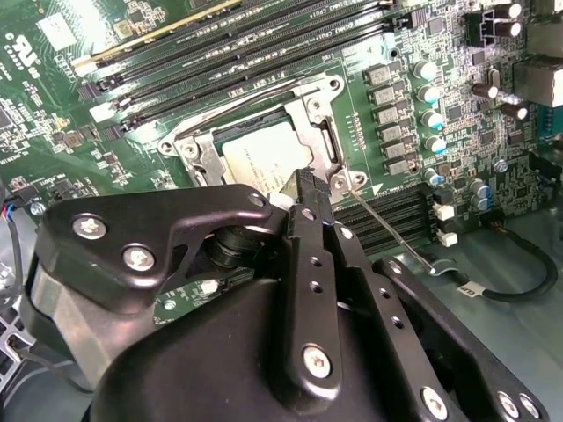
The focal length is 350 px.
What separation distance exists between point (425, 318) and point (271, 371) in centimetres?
5.7

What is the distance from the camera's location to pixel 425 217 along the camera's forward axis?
0.700ft

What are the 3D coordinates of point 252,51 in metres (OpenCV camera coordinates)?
(-0.013, -0.075, 0.165)

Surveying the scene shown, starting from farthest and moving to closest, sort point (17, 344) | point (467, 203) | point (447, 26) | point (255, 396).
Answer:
point (17, 344) > point (467, 203) > point (447, 26) > point (255, 396)

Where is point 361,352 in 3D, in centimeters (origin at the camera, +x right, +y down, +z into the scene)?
(1.9, 3.4, 8.1)

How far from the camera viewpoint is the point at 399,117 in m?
0.184

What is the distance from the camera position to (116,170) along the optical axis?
192mm

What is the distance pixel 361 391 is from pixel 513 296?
0.488ft

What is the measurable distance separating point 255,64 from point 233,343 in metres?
0.138

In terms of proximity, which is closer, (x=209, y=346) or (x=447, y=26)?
(x=209, y=346)

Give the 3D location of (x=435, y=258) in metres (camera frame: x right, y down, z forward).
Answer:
(0.098, 0.032, 0.219)

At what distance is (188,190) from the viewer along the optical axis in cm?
10.3

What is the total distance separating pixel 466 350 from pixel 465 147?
140mm

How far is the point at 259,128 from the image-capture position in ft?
0.585

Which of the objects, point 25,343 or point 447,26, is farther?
point 25,343

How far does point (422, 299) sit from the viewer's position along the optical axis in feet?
0.349

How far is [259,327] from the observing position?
3.03 inches

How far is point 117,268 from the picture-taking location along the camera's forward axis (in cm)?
6.8

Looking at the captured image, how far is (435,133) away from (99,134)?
0.180 meters

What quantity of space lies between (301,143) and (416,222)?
93mm

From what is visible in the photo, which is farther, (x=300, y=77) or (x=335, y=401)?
(x=300, y=77)

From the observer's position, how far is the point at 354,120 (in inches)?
7.31

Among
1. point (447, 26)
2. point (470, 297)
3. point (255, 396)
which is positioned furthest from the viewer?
point (470, 297)
